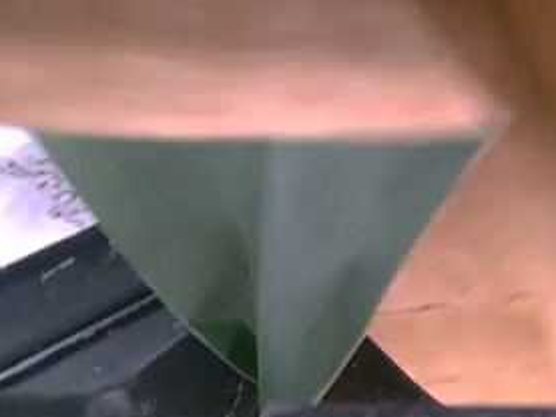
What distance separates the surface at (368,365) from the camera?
0.090 m
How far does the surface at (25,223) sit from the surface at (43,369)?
0.051 m
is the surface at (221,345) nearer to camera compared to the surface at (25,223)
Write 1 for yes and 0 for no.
1
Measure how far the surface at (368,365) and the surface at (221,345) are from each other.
0.019 m
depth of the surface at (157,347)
0.294 m
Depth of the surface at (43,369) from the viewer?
0.278 m
